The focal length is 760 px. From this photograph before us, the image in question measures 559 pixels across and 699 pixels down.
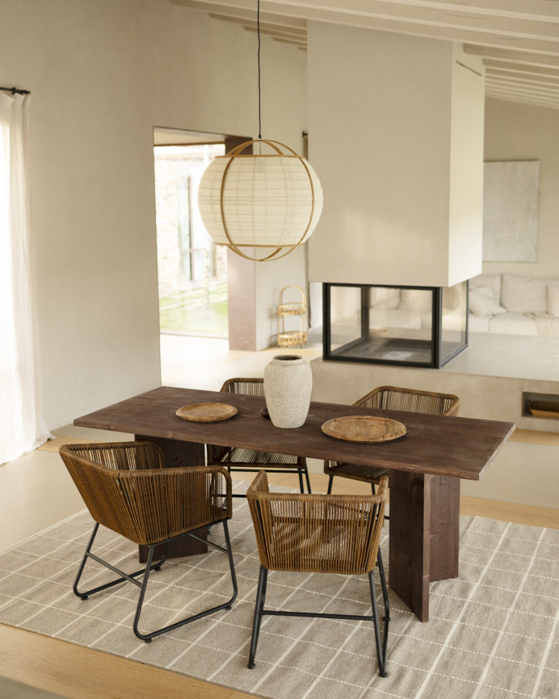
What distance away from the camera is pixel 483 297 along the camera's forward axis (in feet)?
26.7

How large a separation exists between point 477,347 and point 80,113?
12.1ft

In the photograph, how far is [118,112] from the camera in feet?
19.9

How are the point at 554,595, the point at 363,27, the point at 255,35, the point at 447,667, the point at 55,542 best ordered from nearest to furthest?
1. the point at 447,667
2. the point at 554,595
3. the point at 55,542
4. the point at 363,27
5. the point at 255,35

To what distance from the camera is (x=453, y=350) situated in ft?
19.7

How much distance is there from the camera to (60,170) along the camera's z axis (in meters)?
5.55

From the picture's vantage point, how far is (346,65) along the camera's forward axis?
17.9 feet

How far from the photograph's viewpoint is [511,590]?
320cm

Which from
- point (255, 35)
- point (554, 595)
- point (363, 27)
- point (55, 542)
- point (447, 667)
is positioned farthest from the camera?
point (255, 35)

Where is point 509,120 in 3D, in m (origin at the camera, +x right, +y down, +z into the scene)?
(2.49, -2.47, 8.23)

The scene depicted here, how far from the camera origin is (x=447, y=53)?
5.13 m

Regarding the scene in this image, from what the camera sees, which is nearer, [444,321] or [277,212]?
[277,212]

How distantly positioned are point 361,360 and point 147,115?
2721 millimetres

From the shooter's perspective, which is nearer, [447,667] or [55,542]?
[447,667]

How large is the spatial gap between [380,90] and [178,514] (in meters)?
3.65

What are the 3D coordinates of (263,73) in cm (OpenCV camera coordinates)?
(-17, -290, 801)

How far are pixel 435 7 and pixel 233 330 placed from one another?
5135 millimetres

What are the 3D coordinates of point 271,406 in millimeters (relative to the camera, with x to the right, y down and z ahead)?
(-36, 244, 3240)

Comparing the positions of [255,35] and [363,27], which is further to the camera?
[255,35]

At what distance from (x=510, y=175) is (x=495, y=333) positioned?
6.33 ft

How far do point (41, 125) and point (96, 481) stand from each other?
3394 millimetres

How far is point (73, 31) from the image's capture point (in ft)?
18.2

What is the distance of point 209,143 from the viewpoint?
823 centimetres
